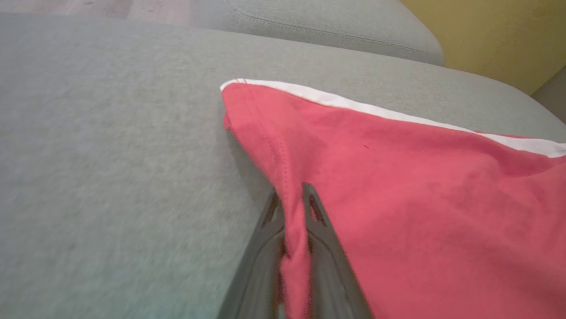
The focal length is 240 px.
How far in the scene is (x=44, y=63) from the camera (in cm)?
16.5

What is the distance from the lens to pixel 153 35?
0.222 m

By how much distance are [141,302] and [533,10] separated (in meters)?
0.777

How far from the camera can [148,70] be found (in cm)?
18.2

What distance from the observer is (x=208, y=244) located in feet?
0.366

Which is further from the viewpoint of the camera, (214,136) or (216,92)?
(216,92)

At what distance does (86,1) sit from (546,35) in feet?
4.868

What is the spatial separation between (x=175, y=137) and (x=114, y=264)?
0.074m

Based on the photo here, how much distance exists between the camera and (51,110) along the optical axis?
13.9 centimetres

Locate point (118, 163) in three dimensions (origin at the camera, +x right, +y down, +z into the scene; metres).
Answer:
(-0.086, 0.002, 0.127)

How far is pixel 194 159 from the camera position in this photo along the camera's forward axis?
139 mm

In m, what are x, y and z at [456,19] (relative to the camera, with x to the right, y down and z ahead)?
(0.443, -0.358, 0.593)

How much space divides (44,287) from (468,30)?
81.5cm

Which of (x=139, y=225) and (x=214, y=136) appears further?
(x=214, y=136)

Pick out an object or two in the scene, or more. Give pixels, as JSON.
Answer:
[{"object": "red hem", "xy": [293, 239]}]

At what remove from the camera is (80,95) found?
15.2 cm

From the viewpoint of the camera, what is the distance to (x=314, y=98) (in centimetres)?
17.9

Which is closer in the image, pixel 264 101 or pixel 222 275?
pixel 222 275
